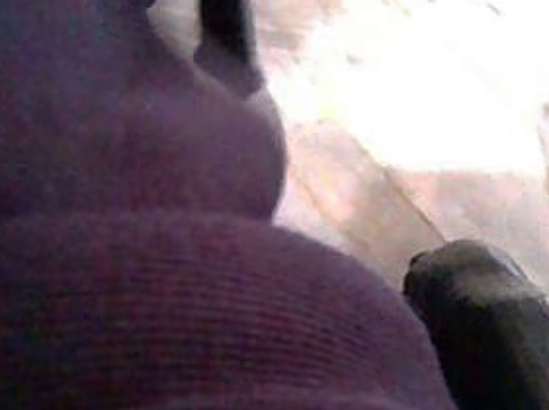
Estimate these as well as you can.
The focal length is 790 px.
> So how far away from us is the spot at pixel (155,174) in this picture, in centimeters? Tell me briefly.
In camera coordinates, the spot at pixel (155,174) has a depth of 7.0 cm.
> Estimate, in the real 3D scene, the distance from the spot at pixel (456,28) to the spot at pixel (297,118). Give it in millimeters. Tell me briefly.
The distance from the spot at pixel (456,28) to the spot at pixel (297,118) is 205 mm.
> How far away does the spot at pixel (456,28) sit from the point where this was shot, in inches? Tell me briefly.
Along the camera's viewing axis, the spot at pixel (456,28) is 34.0 in out.
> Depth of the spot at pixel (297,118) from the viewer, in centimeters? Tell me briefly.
From the lens, the spot at pixel (297,118) is about 81.1 cm away.
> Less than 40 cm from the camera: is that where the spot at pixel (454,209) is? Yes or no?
no
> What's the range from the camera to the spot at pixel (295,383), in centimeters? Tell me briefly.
From the viewpoint of this photo, the spot at pixel (295,383) is 5.9 cm away.
